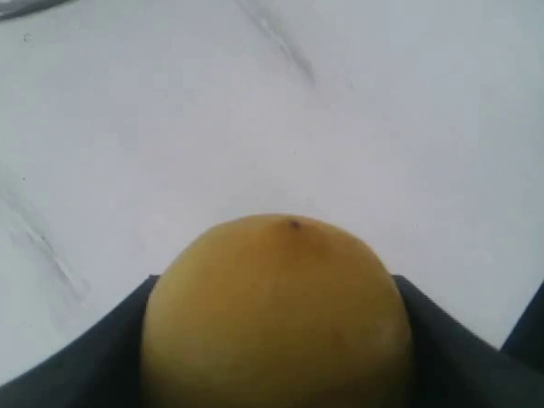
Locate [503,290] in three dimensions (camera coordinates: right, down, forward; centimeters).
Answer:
(15.4, 5.7, 30.9)

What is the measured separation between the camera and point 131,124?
250mm

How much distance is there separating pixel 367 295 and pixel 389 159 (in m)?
0.212

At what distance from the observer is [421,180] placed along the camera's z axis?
0.972 feet

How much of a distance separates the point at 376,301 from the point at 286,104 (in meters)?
0.198

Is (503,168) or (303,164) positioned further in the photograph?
(503,168)

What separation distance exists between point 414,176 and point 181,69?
0.160 meters

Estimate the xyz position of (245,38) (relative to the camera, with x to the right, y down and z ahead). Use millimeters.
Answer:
(-16, -99, 269)

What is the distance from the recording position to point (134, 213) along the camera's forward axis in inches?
9.80

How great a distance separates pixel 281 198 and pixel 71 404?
0.209 m

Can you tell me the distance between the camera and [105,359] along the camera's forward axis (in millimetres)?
80

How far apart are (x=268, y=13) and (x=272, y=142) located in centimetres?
7.9

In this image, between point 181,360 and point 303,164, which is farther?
point 303,164

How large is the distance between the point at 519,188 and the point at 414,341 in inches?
10.37

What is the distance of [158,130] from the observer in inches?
9.99

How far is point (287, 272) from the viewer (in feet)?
0.293

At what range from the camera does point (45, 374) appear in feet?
0.246

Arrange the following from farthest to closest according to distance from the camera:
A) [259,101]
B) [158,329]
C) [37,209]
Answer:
[259,101], [37,209], [158,329]

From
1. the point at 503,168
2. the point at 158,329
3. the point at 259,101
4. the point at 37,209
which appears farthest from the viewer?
the point at 503,168

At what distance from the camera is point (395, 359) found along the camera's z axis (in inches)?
3.53

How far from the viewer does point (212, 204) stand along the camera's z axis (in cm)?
26.0

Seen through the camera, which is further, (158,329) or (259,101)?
(259,101)

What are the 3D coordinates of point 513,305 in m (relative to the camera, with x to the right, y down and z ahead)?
(0.161, 0.067, 0.310)
